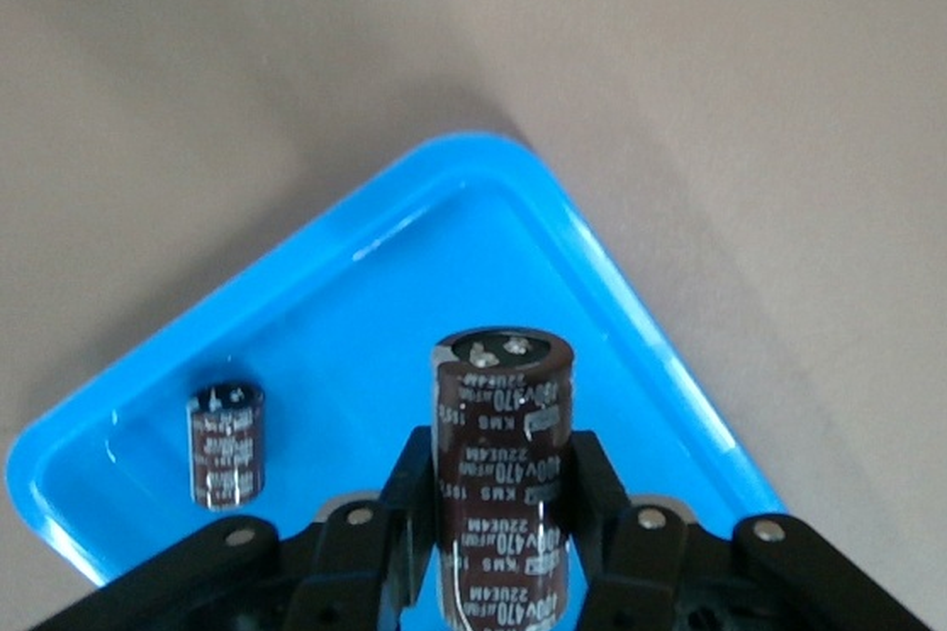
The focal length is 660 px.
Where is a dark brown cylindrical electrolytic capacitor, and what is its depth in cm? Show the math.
Position in the image: (498, 479)
Edges: (435, 481), (564, 484)
Size in the image = √((564 - 435)² + (484 - 481)²) = 129 px
Physical size ≈ 2.6 cm
Distance from the camera = focal length × physical size / size in the image = 660 × 2.6 / 129 = 13.3 cm
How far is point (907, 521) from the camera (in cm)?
33.0
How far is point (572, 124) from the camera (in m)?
0.27
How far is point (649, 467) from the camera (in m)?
0.31
